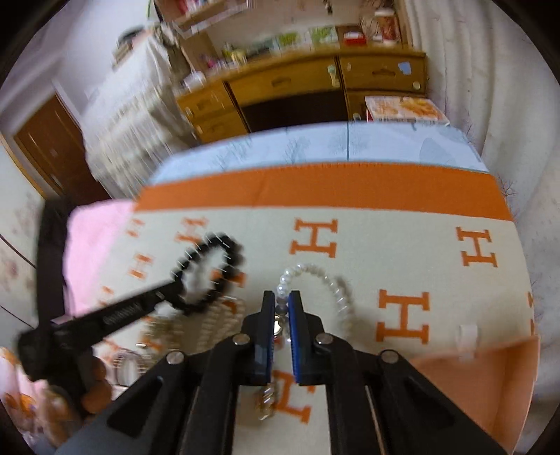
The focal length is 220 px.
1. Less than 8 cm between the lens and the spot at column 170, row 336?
no
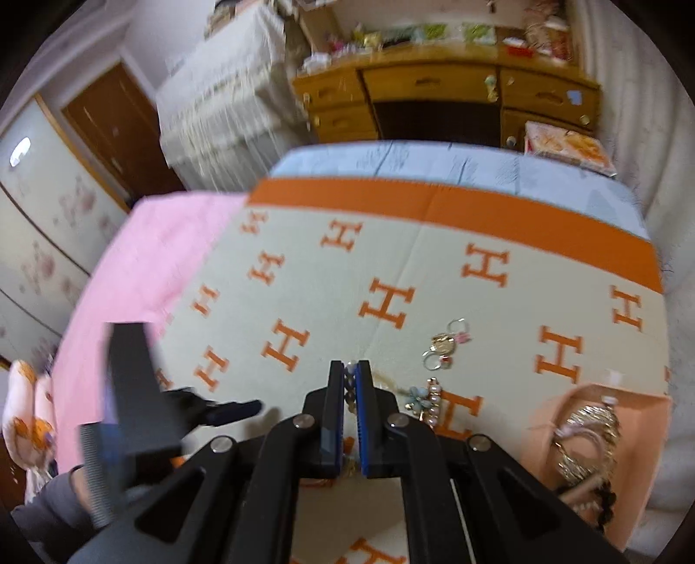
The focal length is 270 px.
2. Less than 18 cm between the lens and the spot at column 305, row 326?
no
